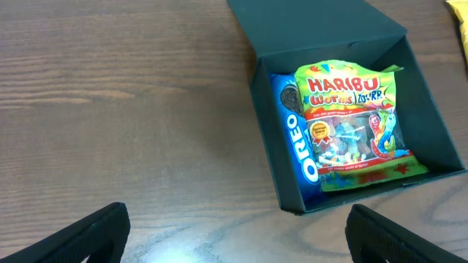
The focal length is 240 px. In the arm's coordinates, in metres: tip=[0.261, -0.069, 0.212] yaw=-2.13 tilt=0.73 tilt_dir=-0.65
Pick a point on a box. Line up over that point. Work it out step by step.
Box: at (303, 32)
Spot straight below the gripper: (219, 203)
Error right in the picture ≈ 0.099 m
Error up in the picture ≈ 0.214 m
Picture right, in the arm's axes = (cos(yaw), sin(yaw)) = (cos(-2.13), sin(-2.13)) = (-0.531, -0.848)
Picture up, in the arm's axes = (-sin(yaw), cos(yaw)) = (0.848, -0.531)
Move = error right × picture right + error up × picture up = 0.099 × (-0.531, -0.848) + 0.214 × (0.848, -0.531) = (0.129, -0.198) m
Target = tip + move = (0.261, -0.069) + (0.129, -0.198) = (0.390, -0.267) m
Distance to move = √(0.129² + (-0.198)²) = 0.236 m
Lined up before moving (within 0.02 m)? 0.236 ≥ 0.02, so no
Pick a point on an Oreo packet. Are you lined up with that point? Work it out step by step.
Oreo packet: at (288, 104)
Spot straight below the gripper: (219, 203)
Error right in the picture ≈ 0.082 m
Error up in the picture ≈ 0.121 m
Picture right, in the arm's axes = (cos(yaw), sin(yaw)) = (cos(-2.13), sin(-2.13)) = (-0.531, -0.848)
Picture up, in the arm's axes = (-sin(yaw), cos(yaw)) = (0.848, -0.531)
Move = error right × picture right + error up × picture up = 0.082 × (-0.531, -0.848) + 0.121 × (0.848, -0.531) = (0.059, -0.134) m
Target = tip + move = (0.261, -0.069) + (0.059, -0.134) = (0.320, -0.203) m
Distance to move = √(0.059² + (-0.134)²) = 0.146 m
Lined up (within 0.02 m)? 0.146 ≥ 0.02, so no
